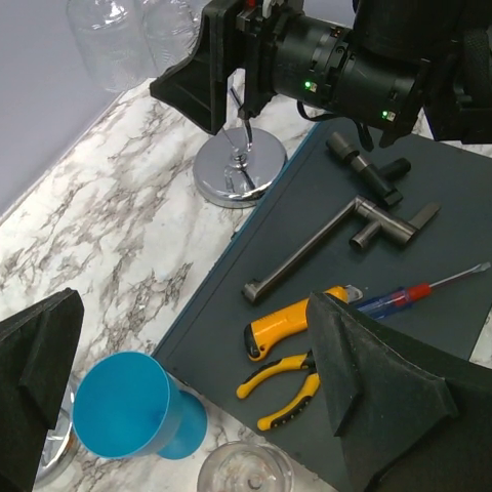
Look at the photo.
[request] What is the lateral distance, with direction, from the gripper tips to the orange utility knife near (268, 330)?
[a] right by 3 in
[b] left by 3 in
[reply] a
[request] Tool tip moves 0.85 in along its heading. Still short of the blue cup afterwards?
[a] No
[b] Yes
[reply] b
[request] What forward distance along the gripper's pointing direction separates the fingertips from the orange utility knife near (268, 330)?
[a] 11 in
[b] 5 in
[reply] b
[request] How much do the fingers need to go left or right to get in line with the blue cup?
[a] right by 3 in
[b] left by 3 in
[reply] b
